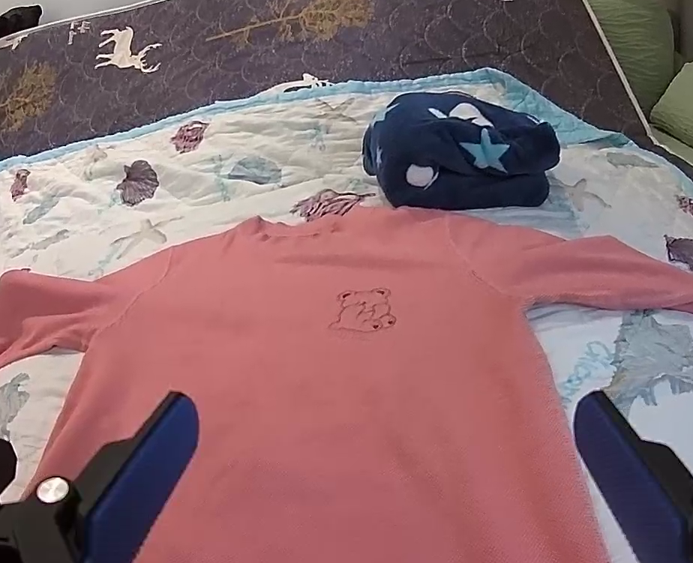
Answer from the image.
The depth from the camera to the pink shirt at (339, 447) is 259 millimeters.
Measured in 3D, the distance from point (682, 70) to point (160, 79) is 1412 millimeters.
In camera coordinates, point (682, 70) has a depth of 904 millimeters.
